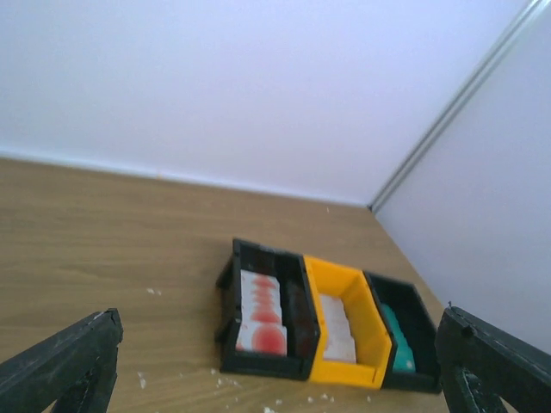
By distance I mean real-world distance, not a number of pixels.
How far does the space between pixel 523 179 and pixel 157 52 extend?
752mm

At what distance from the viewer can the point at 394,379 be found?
489 millimetres

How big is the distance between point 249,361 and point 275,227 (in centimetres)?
33.5

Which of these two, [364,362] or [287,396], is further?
[364,362]

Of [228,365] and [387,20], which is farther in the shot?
[387,20]

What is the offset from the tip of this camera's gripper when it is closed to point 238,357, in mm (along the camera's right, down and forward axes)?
(-44, 142, 306)

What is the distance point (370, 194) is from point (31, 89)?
0.82m

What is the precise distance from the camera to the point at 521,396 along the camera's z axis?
66 millimetres

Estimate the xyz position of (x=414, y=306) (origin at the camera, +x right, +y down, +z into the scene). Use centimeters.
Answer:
(25.4, 17.5, 60.8)

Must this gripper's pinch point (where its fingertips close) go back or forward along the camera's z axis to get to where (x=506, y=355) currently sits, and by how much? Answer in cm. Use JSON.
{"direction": "back", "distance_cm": 2.7}

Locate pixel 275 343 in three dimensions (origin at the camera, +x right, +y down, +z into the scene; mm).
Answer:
(1, 186, 470)

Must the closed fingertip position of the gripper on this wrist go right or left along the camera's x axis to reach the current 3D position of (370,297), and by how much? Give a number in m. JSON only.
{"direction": "right", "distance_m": 0.155}

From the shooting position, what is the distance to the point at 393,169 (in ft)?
3.10

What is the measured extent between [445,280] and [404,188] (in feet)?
0.89

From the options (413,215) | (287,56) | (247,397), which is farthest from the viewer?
(413,215)

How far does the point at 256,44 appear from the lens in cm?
56.5

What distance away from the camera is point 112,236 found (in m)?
0.51

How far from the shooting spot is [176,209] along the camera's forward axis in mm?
613

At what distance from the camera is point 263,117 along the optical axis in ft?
2.21

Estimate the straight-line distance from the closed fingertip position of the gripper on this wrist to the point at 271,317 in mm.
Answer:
421

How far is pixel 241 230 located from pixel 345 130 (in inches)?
13.49

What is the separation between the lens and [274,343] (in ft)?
1.54

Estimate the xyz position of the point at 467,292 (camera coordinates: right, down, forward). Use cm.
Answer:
(44.7, 19.2, 77.3)

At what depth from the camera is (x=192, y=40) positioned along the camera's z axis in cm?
52.6

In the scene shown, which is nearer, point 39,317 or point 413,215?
point 39,317

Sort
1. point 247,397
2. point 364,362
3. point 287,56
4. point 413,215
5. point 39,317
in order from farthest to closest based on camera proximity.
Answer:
point 413,215
point 287,56
point 364,362
point 247,397
point 39,317

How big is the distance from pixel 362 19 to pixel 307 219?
0.42 meters
